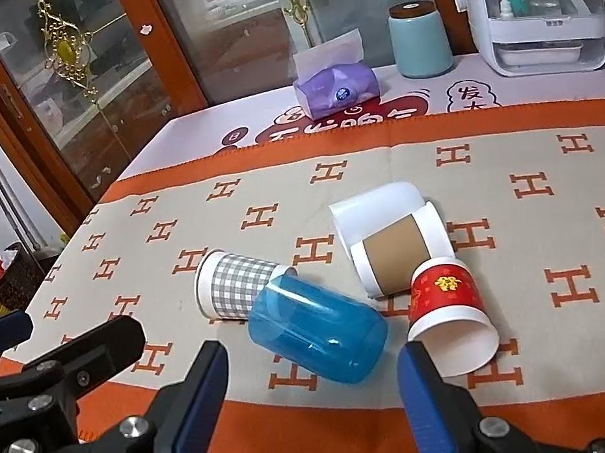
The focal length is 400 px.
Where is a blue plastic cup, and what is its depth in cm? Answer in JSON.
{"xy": [316, 327], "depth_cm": 30.4}
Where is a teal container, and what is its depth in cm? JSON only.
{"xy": [421, 46], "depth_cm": 63.3}
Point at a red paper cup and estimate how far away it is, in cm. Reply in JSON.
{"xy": [449, 322], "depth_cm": 25.4}
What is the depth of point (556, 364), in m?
0.262
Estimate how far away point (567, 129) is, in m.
0.450
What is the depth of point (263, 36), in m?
0.816
